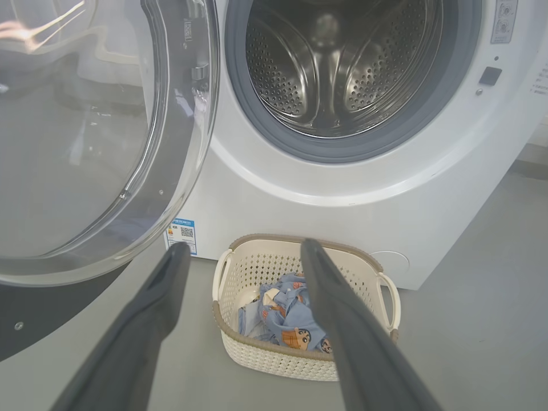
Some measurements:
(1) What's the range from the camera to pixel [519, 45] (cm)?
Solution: 35.2
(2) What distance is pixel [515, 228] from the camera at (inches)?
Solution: 35.6
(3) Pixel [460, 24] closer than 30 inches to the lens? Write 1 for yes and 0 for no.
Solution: 1
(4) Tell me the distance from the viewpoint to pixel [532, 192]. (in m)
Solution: 1.102
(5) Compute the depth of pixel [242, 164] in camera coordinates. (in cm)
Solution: 47.9
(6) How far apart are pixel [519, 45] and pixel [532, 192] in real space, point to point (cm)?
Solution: 101.0
